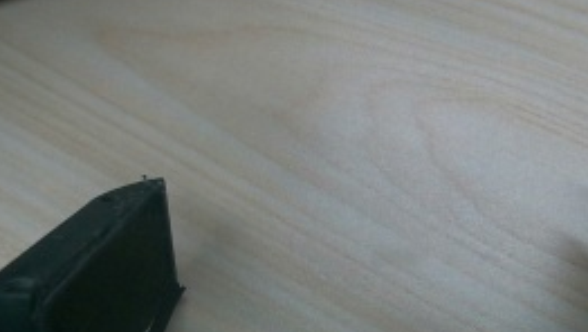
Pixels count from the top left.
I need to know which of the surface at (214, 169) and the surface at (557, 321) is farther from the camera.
The surface at (214, 169)
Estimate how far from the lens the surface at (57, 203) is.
Approx. 11.4 centimeters
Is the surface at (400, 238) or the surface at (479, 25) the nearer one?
The surface at (400, 238)
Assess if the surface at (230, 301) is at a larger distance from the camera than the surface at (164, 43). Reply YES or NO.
NO
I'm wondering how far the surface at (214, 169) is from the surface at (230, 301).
Approx. 3.1 centimeters
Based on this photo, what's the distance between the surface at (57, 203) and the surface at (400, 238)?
Approx. 7.6 centimeters
